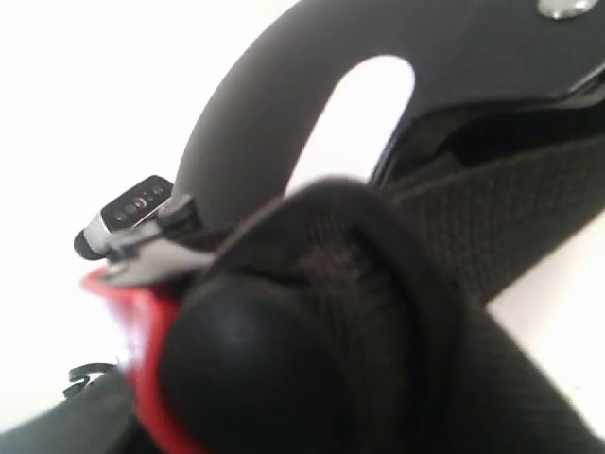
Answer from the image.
What is the distance between the camera and the spot at pixel column 190, row 430 in cm?
Answer: about 6.3 cm
I need to know: is the spot at pixel column 199, row 425 over 3 cm from the camera? Yes or no?
Answer: yes
